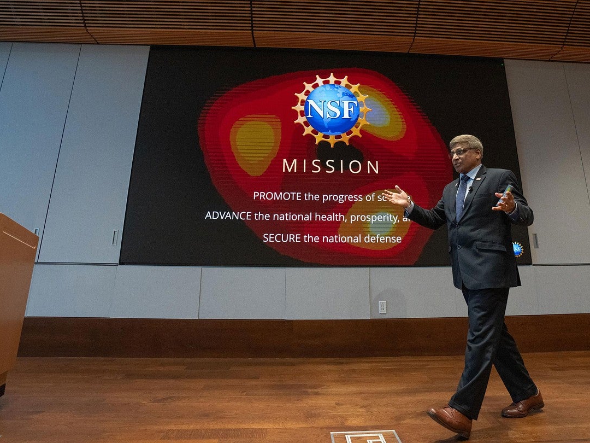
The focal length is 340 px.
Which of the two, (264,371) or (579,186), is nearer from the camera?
(264,371)

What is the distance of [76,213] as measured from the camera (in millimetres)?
3486

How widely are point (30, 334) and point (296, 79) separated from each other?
345 centimetres

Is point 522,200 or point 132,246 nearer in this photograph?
point 522,200

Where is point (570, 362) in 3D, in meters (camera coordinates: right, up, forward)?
(2.27, -1.16, 2.56)

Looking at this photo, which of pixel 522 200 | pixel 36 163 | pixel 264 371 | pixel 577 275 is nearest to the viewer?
pixel 522 200

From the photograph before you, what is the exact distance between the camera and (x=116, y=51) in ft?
12.8

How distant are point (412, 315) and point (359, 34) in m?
2.93

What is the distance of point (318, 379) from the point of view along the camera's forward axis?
236 centimetres

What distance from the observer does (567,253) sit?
3137 mm

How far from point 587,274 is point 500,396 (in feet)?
7.07

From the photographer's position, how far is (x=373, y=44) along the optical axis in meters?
3.63

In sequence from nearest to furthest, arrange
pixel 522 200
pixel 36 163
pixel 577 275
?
pixel 522 200
pixel 577 275
pixel 36 163

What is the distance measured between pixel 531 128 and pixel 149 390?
4258 millimetres

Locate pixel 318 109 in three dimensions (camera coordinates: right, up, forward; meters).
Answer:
(0.26, 1.18, 3.54)

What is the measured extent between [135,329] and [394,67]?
3.70 m

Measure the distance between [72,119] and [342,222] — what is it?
2951mm

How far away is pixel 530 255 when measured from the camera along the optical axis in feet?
10.3

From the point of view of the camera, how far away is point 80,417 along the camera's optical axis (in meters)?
1.77

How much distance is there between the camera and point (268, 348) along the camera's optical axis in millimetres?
3068

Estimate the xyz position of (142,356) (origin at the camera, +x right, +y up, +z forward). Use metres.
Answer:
(-1.32, -1.19, 3.14)

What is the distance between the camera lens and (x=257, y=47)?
379 cm

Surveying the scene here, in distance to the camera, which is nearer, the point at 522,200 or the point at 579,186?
the point at 522,200
